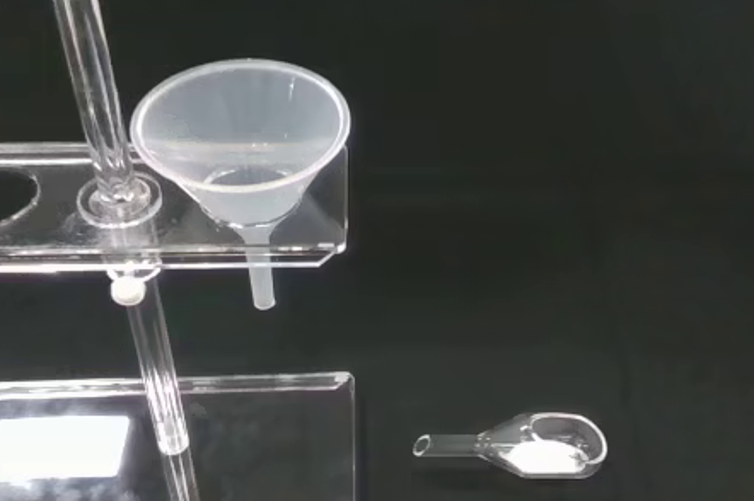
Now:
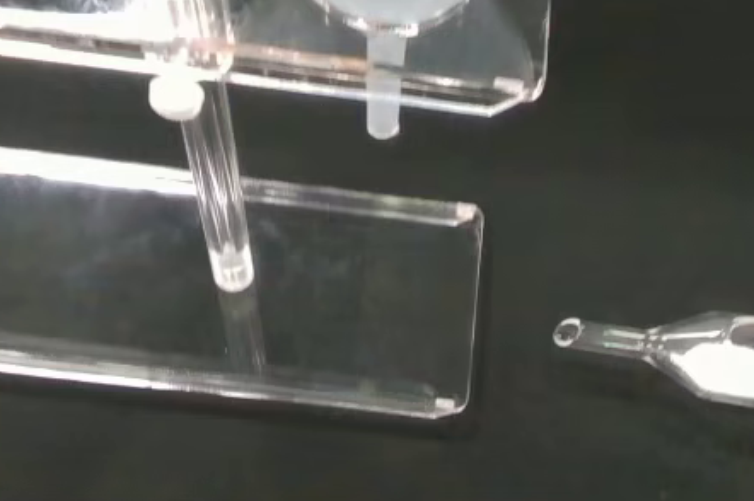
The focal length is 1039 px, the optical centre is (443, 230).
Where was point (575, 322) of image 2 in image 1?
[426, 437]
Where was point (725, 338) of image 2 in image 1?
[532, 431]
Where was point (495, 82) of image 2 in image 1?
[319, 245]
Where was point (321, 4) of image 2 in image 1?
[213, 219]
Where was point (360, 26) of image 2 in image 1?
[237, 227]
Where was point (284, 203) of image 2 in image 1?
[208, 391]
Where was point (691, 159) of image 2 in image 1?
[503, 322]
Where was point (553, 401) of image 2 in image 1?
[418, 497]
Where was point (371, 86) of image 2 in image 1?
[249, 258]
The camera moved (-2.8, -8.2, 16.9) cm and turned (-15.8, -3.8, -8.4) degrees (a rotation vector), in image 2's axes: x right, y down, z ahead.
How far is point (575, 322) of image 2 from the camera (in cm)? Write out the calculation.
Same point in image 1: (426, 437)
Lens distortion: small
Corrected for the turn = (426, 437) rotated by (15.8, 3.8, 8.4) degrees = (486, 149)
Parallax in y = 149 - 322 = -173 px
Pixels from centre = 149 - 230 = -81 px
Depth = (focal length * move down - pixels from centre * move ahead) / parallax = (1039 * (-8.2) - (-81) * 16.9) / (-173) = (-8519.8 - (-1368.9)) / (-173) = -7150.9 / (-173) = 41.3 cm
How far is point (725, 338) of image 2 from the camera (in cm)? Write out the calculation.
Same point in image 1: (532, 431)
Lens distortion: small
Corrected for the turn = (532, 431) rotated by (15.8, 3.8, 8.4) degrees = (591, 159)
Parallax in y = 159 - 338 = -179 px
Pixels from centre = 159 - 230 = -71 px
Depth = (focal length * move down - pixels from centre * move ahead) / parallax = (1039 * (-8.2) - (-71) * 16.9) / (-179) = (-8519.8 - (-1199.9)) / (-179) = -7319.9 / (-179) = 40.9 cm
